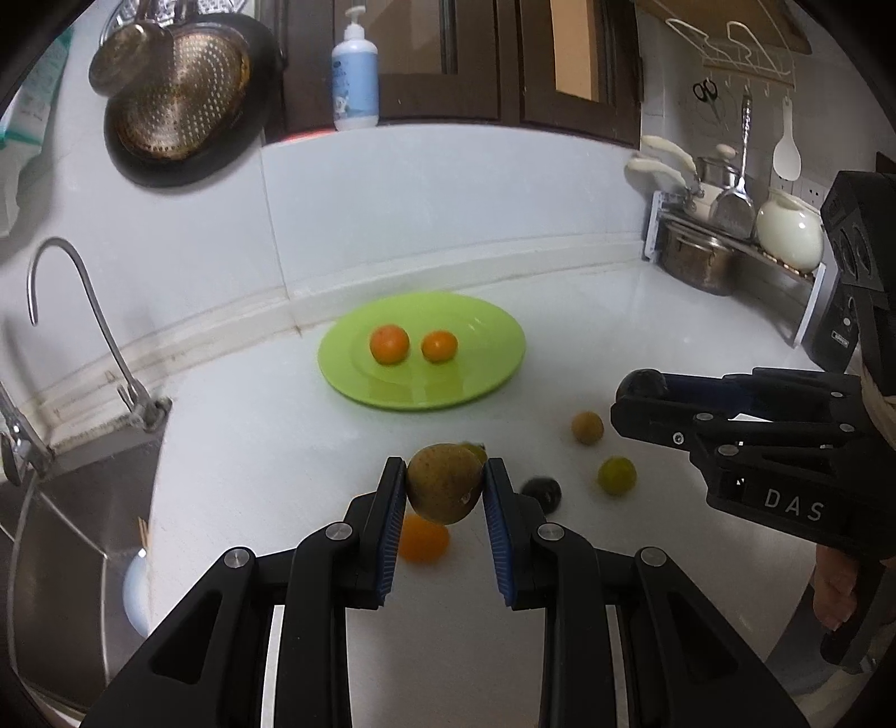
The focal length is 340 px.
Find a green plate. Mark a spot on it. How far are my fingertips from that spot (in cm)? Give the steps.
Where the fingertips would meet: pixel (443, 469), depth: about 13.1 cm
Green plate: pixel (504, 359), depth: about 33.8 cm
Ahead = object depth - fingertip depth = 33.8 - 13.1 = 20.7 cm
Right of the fingertips: about 6.1 cm
Down from the fingertips: about -5.6 cm
Straight-line distance = sqrt(ahead^2 + right^2 + down^2) = sqrt(20.7^2 + 6.1^2 + (-5.6)^2) = 22.3 cm
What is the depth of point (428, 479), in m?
0.11
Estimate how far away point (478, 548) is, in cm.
20.2
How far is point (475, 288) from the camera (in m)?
0.51
